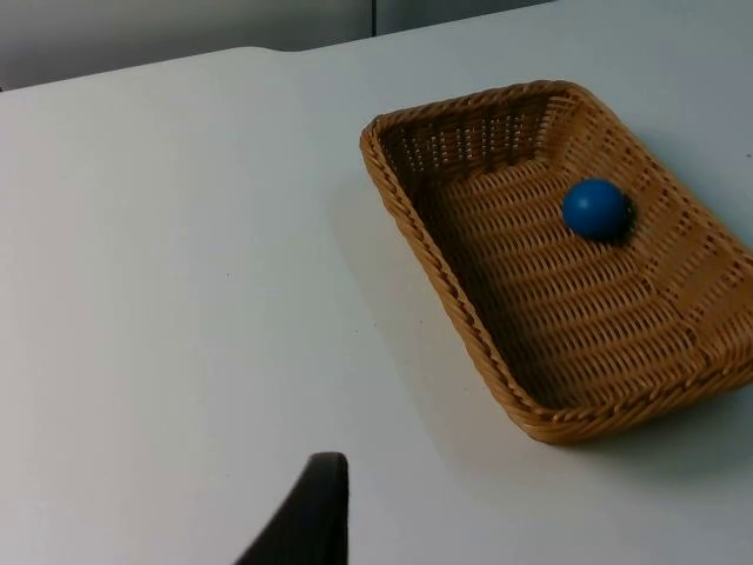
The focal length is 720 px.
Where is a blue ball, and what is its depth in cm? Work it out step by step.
Pixel: (594, 206)
Edges: (595, 179), (595, 239)
Size in pixels = 239 - 179 = 60 px
Real size ≈ 4.4 cm
Depth = focal length · real size / size in pixels = 720 · 4.4 / 60 = 52.8 cm
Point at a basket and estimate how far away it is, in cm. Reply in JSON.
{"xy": [592, 338], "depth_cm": 48.7}
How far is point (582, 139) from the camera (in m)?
0.578
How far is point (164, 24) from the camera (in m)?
0.753
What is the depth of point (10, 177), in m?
0.610
